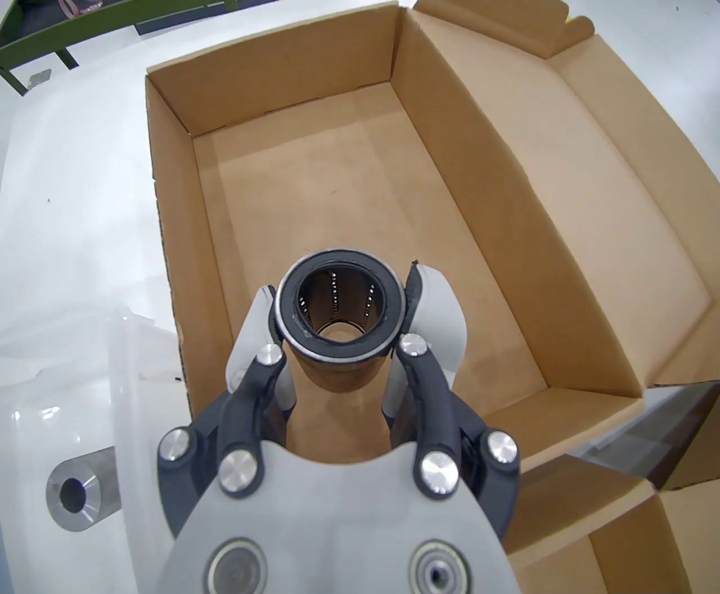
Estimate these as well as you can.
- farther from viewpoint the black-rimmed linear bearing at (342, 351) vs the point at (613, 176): The point at (613, 176)
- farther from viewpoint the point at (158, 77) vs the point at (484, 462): The point at (158, 77)
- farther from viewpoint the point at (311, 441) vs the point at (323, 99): The point at (323, 99)
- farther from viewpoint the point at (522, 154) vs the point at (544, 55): The point at (544, 55)
